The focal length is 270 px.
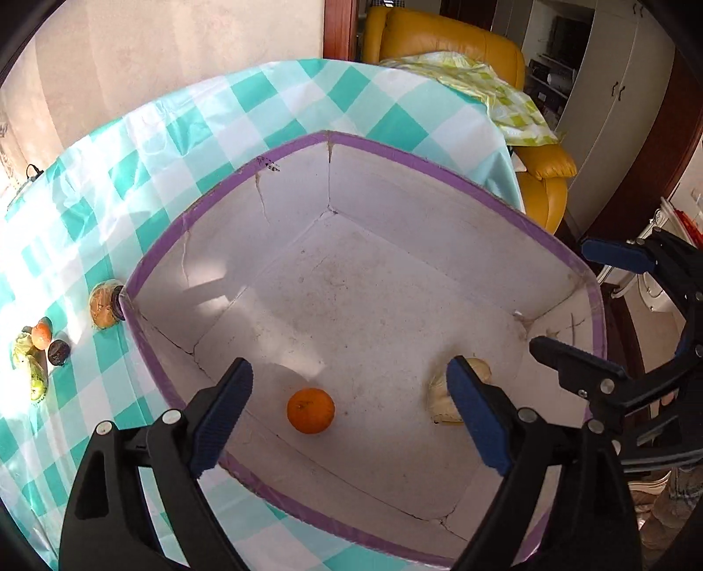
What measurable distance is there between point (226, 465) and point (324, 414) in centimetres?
10.9

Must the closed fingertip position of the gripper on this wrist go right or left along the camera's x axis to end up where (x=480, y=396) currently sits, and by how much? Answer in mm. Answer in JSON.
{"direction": "right", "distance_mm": 43}

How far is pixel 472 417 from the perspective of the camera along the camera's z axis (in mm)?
81

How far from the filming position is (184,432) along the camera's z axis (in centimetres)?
6.3

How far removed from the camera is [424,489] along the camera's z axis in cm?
18.1

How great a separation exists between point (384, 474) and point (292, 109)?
453 mm

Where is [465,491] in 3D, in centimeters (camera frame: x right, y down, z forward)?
(10.4, 18.2, 17.7)

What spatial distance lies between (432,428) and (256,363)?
17.0 centimetres

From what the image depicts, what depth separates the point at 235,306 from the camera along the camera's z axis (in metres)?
0.26

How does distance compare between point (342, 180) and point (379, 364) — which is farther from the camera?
point (342, 180)

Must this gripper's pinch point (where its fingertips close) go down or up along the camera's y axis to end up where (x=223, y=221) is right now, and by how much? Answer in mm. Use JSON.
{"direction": "up", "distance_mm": 92}

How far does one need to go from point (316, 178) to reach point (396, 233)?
10.8cm

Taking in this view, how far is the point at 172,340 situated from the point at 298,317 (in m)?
0.12

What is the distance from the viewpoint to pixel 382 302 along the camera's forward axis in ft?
0.90

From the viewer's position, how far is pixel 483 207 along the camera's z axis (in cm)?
21.4

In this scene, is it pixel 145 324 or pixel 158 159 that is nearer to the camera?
pixel 145 324

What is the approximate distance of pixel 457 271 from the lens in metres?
0.28

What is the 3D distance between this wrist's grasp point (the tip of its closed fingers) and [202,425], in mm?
79

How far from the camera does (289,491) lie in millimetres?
105

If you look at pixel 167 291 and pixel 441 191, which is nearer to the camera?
pixel 167 291

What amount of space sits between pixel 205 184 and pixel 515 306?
1.371ft

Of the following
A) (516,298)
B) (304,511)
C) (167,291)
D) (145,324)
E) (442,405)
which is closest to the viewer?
(304,511)

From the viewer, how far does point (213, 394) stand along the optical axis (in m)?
0.08

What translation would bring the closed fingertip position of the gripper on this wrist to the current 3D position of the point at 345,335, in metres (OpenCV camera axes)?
(-0.005, 0.009, 0.122)

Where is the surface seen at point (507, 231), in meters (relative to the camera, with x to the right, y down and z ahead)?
(0.141, -0.052, 0.211)

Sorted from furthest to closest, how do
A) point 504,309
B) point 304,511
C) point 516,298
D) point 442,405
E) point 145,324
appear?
point 504,309
point 516,298
point 442,405
point 145,324
point 304,511

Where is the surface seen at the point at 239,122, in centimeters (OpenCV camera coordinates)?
(-16.1, -24.1, 31.5)
